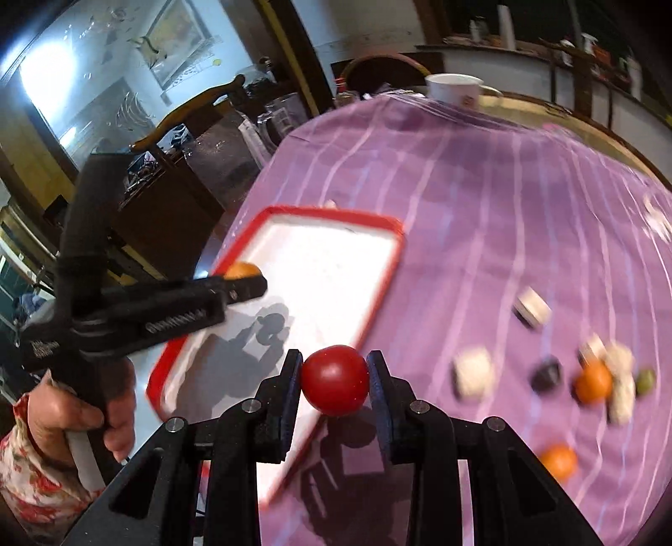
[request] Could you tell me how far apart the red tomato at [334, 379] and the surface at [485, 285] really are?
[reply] 176 millimeters
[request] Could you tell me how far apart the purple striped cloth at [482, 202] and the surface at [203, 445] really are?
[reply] 333 millimeters
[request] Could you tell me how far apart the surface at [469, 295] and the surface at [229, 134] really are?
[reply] 731 millimeters
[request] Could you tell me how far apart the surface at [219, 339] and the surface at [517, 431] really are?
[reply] 305 millimeters
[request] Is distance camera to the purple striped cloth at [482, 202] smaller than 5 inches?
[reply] No
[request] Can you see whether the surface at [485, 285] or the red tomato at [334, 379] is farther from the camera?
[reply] The surface at [485, 285]
